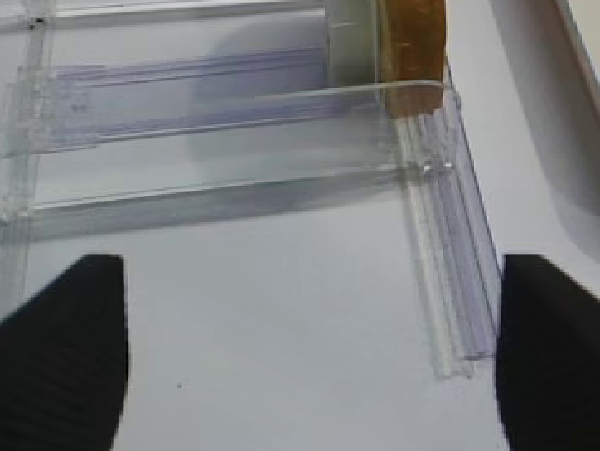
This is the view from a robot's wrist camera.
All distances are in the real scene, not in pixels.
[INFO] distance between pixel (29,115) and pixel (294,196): 5 inches
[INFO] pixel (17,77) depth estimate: 14 inches
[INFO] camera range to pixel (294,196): 12 inches
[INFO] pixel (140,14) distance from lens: 14 inches
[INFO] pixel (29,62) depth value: 14 inches
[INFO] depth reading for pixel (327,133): 13 inches
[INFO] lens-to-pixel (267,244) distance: 12 inches
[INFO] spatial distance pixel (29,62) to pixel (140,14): 2 inches
